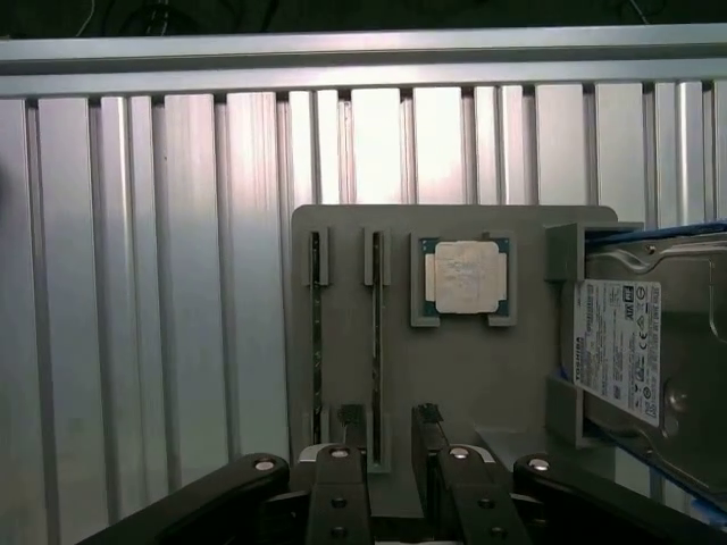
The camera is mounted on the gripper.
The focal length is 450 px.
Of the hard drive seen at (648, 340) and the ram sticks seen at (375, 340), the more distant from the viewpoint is the ram sticks.
